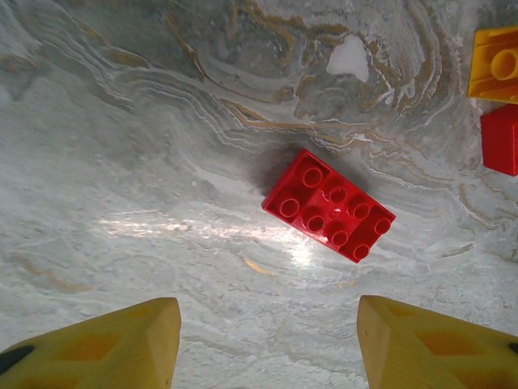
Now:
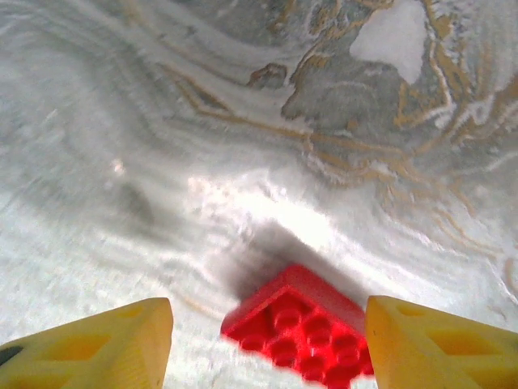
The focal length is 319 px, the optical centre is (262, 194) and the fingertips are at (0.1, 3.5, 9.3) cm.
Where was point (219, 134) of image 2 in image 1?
[260, 135]
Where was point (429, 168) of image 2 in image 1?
[390, 131]
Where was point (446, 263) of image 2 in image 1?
[420, 196]
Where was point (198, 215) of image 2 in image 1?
[252, 194]
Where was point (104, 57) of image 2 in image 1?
[189, 102]
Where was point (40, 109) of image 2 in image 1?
[152, 142]
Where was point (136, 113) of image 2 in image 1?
[209, 131]
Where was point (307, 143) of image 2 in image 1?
[313, 130]
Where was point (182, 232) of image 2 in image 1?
[243, 209]
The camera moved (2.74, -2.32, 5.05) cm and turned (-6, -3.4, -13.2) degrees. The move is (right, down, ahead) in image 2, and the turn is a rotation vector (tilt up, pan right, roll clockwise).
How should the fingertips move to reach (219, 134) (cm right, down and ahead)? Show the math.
In image 1: (260, 135)
Lens distortion: small
Corrected for the turn = (260, 135) rotated by (6, 3.4, 13.2) degrees = (297, 103)
Disparity in x = 297 − 219 = 78 px
Pixels from centre = 297 − 262 = 35 px
Depth = (focal length × move right − pixels from centre × move ahead) / disparity = (319 × 2.74 − 35 × 5.05) / 78 = (874.06 − 176.75) / 78 = 697.31 / 78 = 8.9 cm
Right of the camera = (x − centre x) × depth / focal length = (219 − 262) × 8.9 / 319 = -1.2 cm
Down from the camera = (y − centre y) × depth / focal length = (134 − 194) × 8.9 / 319 = -1.7 cm
Offset = (right, down, depth) − fingertips = (-1.2, -1.7, 8.9) − (0.1, 3.5, 9.3) = (-1.3, -5.2, -0.4) cm
Between the fingers? no
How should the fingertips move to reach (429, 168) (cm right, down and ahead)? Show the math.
In image 1: (390, 131)
Lens distortion: small
Corrected for the turn = (390, 131) rotated by (6, 3.4, 13.2) degrees = (431, 129)
Disparity in y = 129 − 168 = -39 px
Pixels from centre = 129 − 194 = -65 px
Depth = (focal length × move down − pixels from centre × move ahead) / disparity = (319 × (-2.32) − (-65) × 5.05) / (-39) = (-740.08 − (-328.25)) / (-39) = -411.83 / (-39) = 10.6 cm
Right of the camera = (x − centre x) × depth / focal length = (429 − 262) × 10.6 / 319 = 5.5 cm
Down from the camera = (y − centre y) × depth / focal length = (168 − 194) × 10.6 / 319 = -0.9 cm
Offset = (right, down, depth) − fingertips = (5.5, -0.9, 10.6) − (0.1, 3.5, 9.3) = (5.4, -4.4, 1.3) cm
Between the fingers? no
